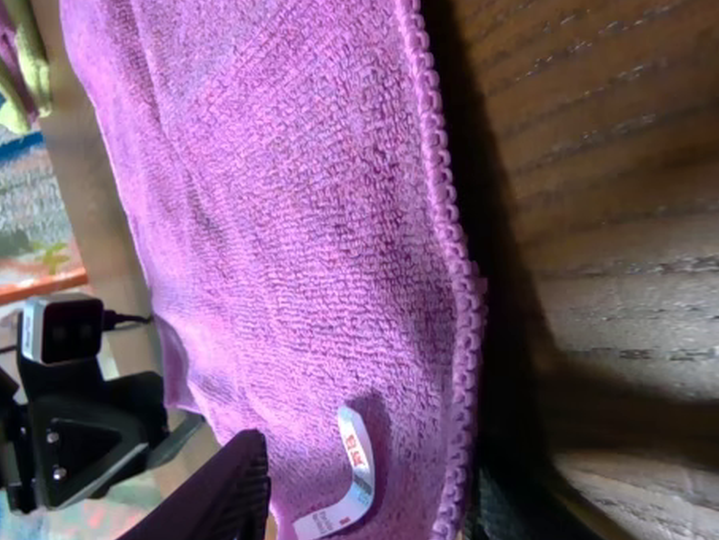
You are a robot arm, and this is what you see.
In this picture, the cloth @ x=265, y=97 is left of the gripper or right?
left
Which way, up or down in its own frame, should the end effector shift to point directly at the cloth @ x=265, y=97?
up
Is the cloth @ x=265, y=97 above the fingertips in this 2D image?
yes
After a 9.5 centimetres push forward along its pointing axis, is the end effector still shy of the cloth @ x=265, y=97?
no
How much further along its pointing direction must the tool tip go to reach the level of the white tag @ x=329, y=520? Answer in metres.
0.018 metres
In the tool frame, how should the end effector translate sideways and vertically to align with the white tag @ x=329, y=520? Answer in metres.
0.007 metres to the left, 0.035 metres down
